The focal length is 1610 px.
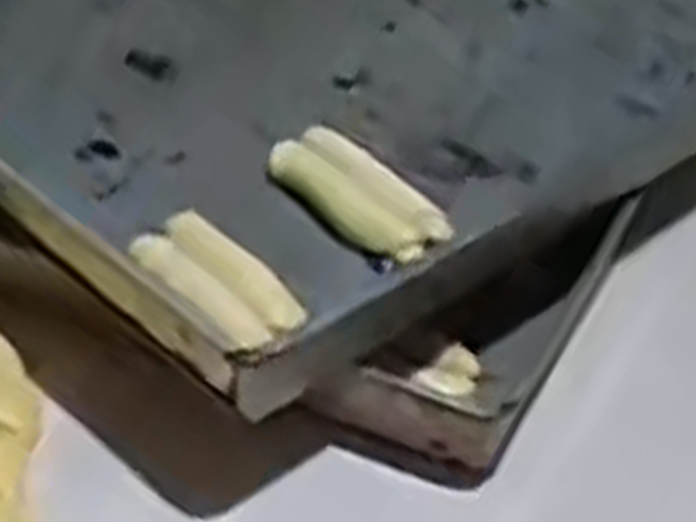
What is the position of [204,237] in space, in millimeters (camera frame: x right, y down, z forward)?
(-65, -11, 739)

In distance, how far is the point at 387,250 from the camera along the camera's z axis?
2.490 ft

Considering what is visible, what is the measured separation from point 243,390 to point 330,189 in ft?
0.46

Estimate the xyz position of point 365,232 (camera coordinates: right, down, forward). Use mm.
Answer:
(8, -13, 763)

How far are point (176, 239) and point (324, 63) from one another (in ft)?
0.62

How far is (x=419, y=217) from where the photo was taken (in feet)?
2.48

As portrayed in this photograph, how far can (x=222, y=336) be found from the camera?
702 millimetres

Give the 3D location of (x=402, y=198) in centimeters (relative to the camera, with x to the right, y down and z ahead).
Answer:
(2.6, -2.9, 76.2)

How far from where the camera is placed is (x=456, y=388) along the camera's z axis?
75.7cm

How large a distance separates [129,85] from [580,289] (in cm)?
25.8

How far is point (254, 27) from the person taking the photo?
90.1cm

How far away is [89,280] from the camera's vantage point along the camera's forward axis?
0.72 metres

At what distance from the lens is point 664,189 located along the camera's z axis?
82.9 centimetres

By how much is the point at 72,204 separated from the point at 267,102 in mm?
132

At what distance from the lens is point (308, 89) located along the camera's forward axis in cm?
86.8

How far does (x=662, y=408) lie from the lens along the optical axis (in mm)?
877
